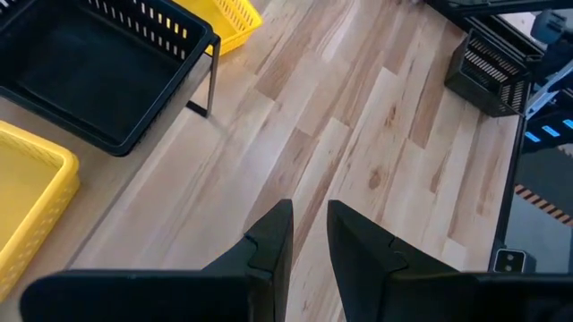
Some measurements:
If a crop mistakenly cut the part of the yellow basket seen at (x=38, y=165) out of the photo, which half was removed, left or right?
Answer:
Left.
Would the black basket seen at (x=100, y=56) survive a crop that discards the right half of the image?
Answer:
Yes.
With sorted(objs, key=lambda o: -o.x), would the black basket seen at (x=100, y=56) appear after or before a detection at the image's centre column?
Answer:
After.
